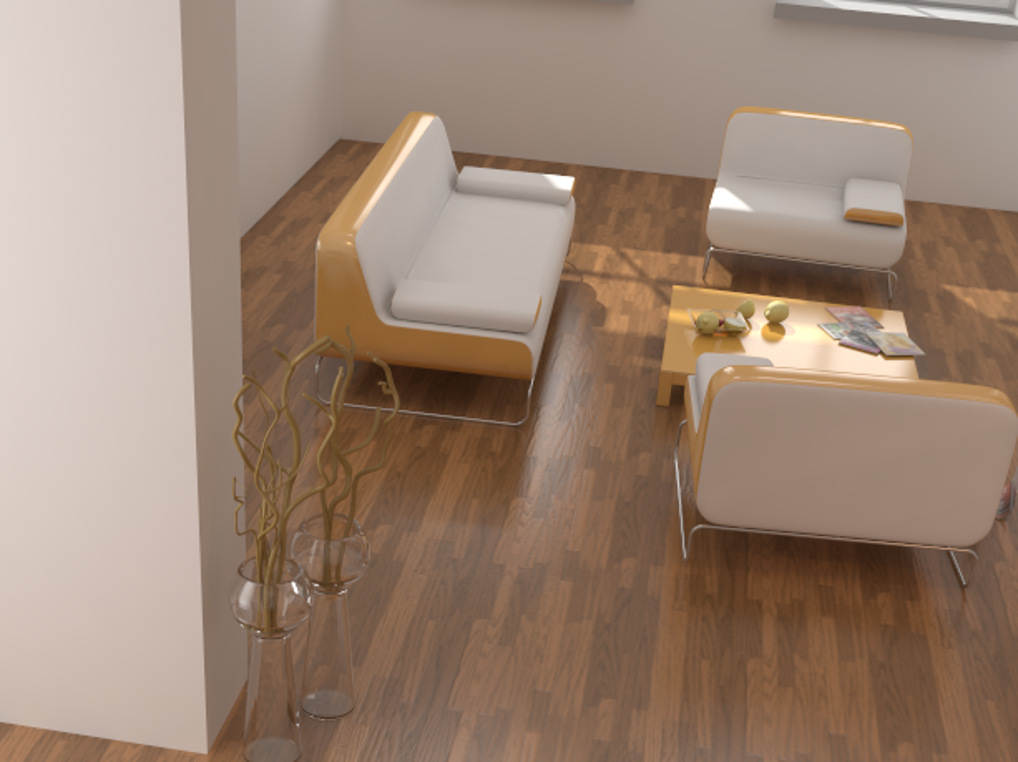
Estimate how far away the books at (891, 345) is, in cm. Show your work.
Opposite edges: (866, 331), (923, 356)
Real span ≈ 25.4 cm
Span in the image = √((923 − 866)² + (356 − 331)²) = 62 px
Focal length ≈ 1470 px
Distance = focal length × real span / span in the image = 1470 × 25.4 / 62 = 602.2 cm
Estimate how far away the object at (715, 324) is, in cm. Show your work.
Opposite edges: (693, 323), (749, 324)
Real span ≈ 23.2 cm
Span in the image = √((749 − 693)² + (324 − 323)²) = 56 px
Distance = focal length × real span / span in the image = 1470 × 23.2 / 56 = 609.0 cm
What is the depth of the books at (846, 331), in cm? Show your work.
Opposite edges: (817, 326), (869, 332)
Real span ≈ 21.8 cm
Span in the image = √((869 − 817)² + (332 − 326)²) = 52 px
Distance = focal length × real span / span in the image = 1470 × 21.8 / 52 = 616.3 cm
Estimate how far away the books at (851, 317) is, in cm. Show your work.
Opposite edges: (827, 310), (879, 320)
Real span ≈ 22.6 cm
Span in the image = √((879 − 827)² + (320 − 310)²) = 53 px
Distance = focal length × real span / span in the image = 1470 × 22.6 / 53 = 626.8 cm
